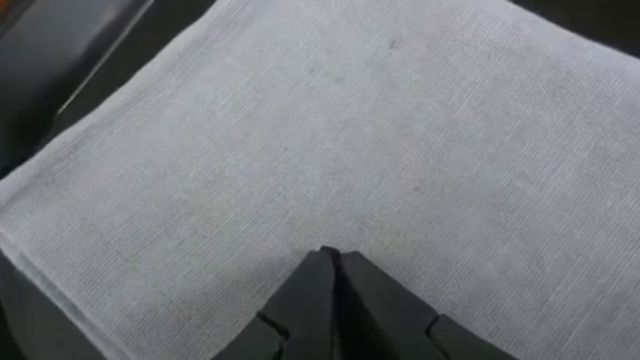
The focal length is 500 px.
Compute the depth of the napkin at 456,118 in camera coordinates. Give it in centimeters. A rough figure will do. Just the number.
12
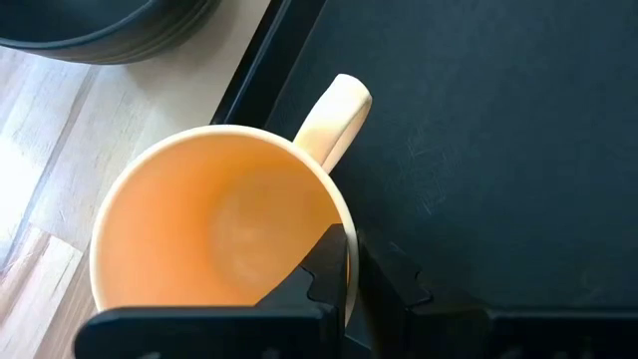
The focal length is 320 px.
Compute the depth of the cream mug at 220,229 in camera coordinates. Give it in centimeters. A rough figure will do. Just the number.
15
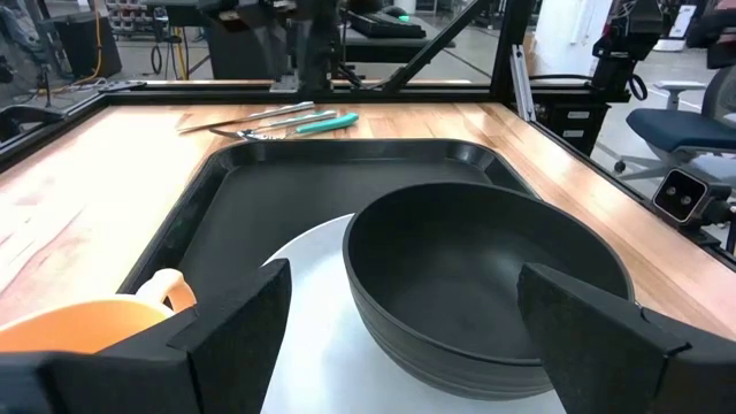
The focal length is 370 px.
Compute the depth of the surface at 689,217 in camera coordinates. Give it in centimeters. A rough figure will do. Just the number.
37
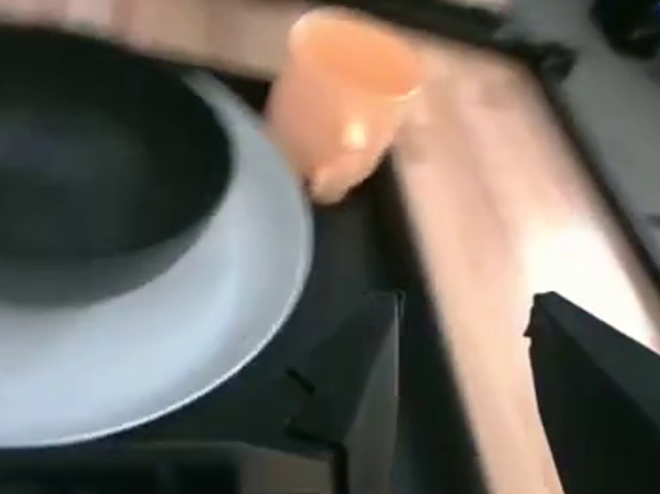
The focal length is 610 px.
Compute the depth of the cup at 345,92 in camera coordinates. Give it in centimeters. A rough figure will do. Just the number.
35
